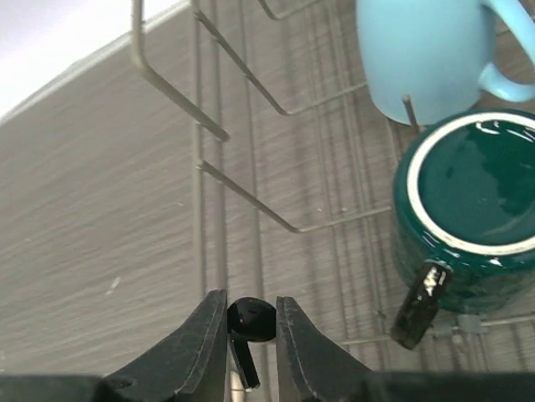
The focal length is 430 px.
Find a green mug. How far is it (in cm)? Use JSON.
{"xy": [495, 189], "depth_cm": 19.0}
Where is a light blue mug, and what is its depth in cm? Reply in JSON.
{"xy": [427, 41], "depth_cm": 23.3}
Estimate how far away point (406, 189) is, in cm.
20.0
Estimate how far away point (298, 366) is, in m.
0.086
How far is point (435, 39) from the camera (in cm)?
23.1
